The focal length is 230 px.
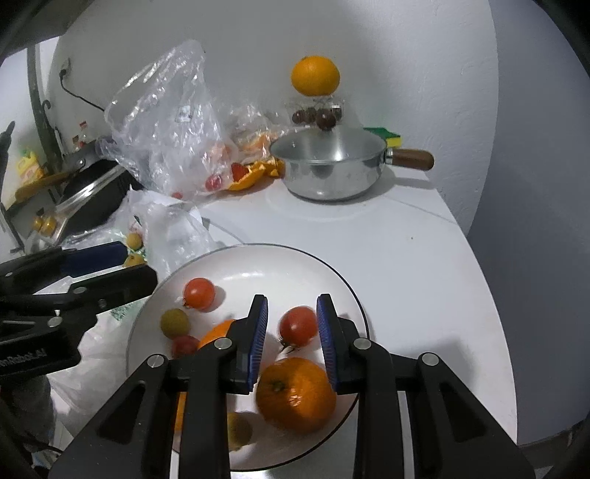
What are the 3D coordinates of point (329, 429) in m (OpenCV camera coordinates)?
(0.020, 0.096, 0.085)

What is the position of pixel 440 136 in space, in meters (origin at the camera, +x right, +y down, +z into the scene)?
(0.393, -0.274, 0.458)

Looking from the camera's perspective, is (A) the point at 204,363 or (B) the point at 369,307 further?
(B) the point at 369,307

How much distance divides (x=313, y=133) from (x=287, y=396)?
0.344 m

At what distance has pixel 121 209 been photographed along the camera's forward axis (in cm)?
28.0

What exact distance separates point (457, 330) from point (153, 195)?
38.2cm

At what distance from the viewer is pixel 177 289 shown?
0.602 feet

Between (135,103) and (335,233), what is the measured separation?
1.220 ft

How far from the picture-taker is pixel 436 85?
0.374 m

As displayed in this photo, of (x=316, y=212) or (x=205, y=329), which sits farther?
(x=316, y=212)

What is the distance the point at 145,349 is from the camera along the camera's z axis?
0.139m

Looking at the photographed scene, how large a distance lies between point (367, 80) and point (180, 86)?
0.408 m

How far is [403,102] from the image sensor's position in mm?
431

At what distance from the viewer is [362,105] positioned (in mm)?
463

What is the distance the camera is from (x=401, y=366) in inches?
2.64

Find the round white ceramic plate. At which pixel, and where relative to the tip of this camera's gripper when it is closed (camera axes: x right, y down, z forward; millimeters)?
(332,273), offset (29, -13, 35)

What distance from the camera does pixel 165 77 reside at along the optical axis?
0.252m

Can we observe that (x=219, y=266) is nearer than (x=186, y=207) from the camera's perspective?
Yes
